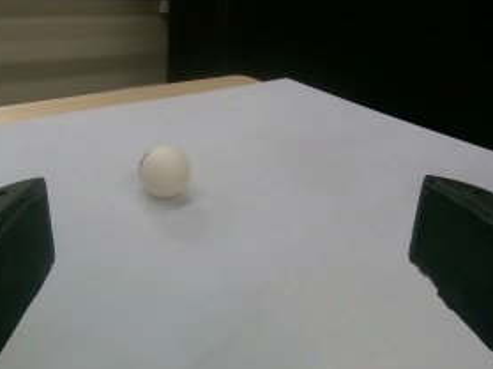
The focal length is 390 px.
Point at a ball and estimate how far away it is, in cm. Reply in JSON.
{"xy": [165, 170], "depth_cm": 28.1}
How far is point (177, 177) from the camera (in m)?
0.284
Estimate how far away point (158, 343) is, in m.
0.190
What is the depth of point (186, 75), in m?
1.491
